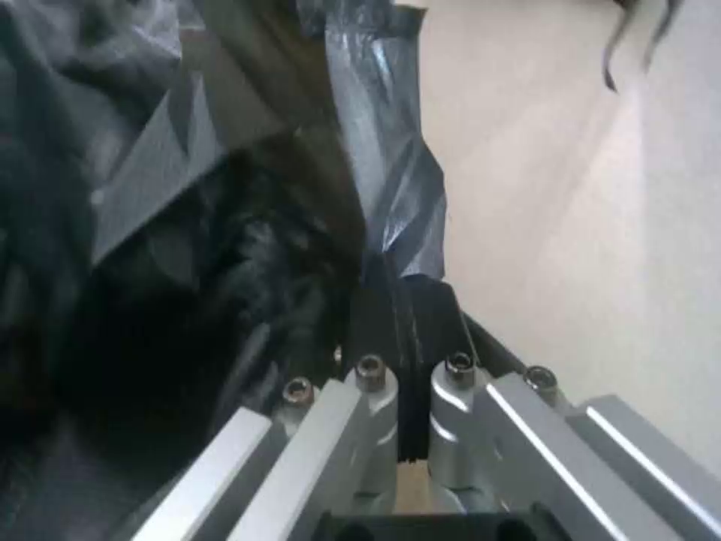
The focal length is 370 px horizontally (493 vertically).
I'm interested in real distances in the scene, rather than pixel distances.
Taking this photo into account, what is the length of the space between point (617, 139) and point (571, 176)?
5.0 centimetres

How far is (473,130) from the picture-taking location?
0.434m

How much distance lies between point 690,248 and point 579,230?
93 mm

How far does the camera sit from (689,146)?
0.303 meters

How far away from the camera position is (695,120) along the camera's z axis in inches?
11.52

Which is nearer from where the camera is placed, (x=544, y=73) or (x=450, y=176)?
(x=544, y=73)

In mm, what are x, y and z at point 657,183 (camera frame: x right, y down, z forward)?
(267, -59, 330)

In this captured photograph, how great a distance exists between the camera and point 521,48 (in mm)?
356

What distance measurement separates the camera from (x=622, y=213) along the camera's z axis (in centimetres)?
36.2

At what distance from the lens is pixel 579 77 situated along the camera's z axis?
13.17 inches

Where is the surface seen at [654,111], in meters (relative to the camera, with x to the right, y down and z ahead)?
(0.248, -0.101, 0.308)

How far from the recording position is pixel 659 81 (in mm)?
297

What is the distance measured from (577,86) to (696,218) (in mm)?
135

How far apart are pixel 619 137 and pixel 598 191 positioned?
4.7cm

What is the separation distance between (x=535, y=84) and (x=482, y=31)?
0.224 ft

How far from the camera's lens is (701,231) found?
1.062 ft

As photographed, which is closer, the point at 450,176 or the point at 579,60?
the point at 579,60

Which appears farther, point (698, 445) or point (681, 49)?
point (698, 445)

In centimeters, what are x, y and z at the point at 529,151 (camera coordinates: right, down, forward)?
(18.2, -9.8, 39.9)

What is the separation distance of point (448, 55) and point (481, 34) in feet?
0.144

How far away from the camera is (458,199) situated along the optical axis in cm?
49.8
